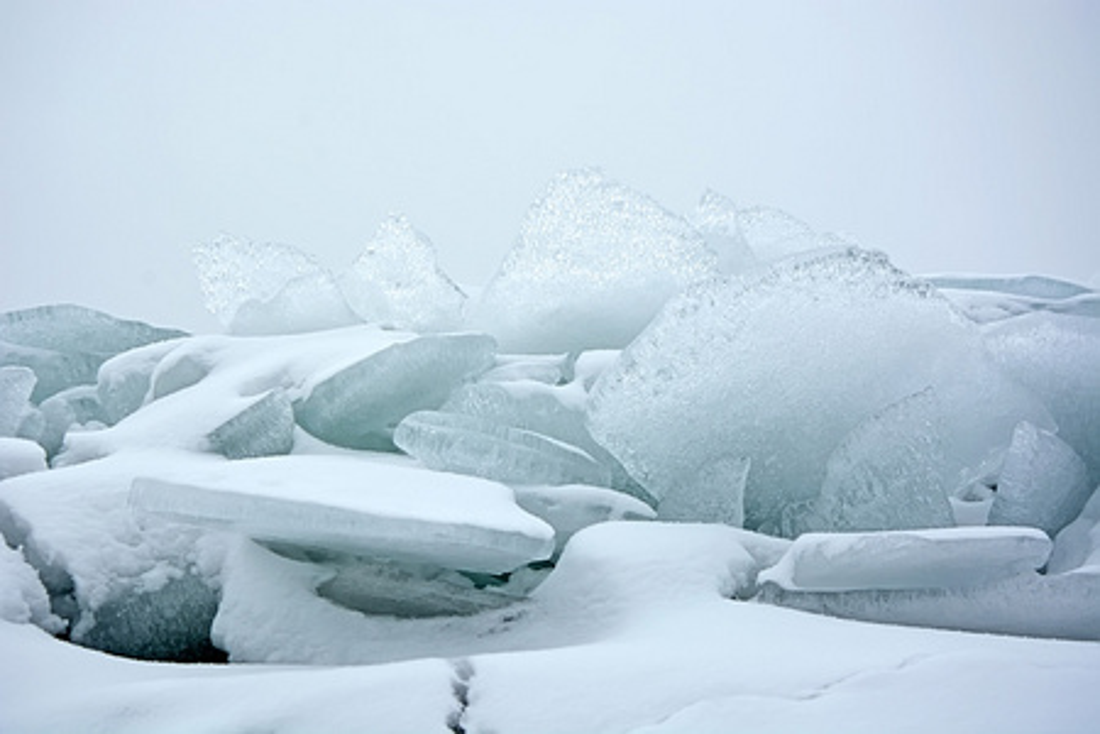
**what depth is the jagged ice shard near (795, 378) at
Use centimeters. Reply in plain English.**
The camera sees the jagged ice shard near (795, 378) at a depth of 359.5 cm.

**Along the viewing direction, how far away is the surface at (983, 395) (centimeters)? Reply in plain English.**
Seen from the camera, the surface at (983, 395) lies at a depth of 377.9 cm.

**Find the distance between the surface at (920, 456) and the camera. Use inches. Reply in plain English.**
The estimated depth of the surface at (920, 456) from the camera is 134.0 in.

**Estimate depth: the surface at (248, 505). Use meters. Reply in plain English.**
The surface at (248, 505) has a depth from the camera of 2.888 m.

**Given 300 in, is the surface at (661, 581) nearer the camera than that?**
yes

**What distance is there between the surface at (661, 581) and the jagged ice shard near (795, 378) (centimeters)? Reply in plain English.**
The vector from the surface at (661, 581) to the jagged ice shard near (795, 378) has a length of 75.6 cm.

